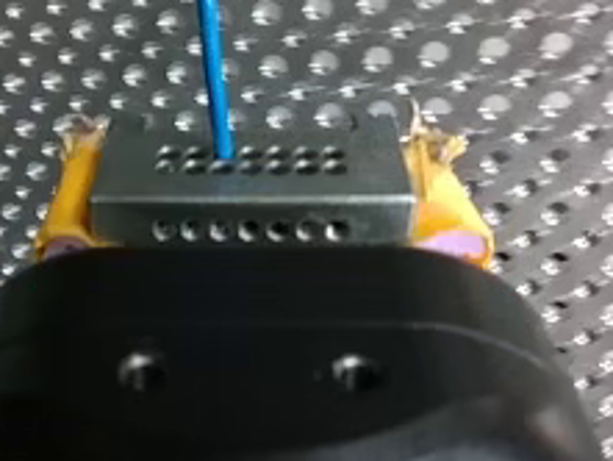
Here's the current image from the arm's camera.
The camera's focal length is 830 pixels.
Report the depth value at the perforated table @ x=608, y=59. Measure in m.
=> 0.289
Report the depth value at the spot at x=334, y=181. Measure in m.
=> 0.120
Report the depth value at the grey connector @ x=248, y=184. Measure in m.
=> 0.119
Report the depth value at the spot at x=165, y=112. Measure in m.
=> 0.341
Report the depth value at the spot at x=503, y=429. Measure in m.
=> 0.075
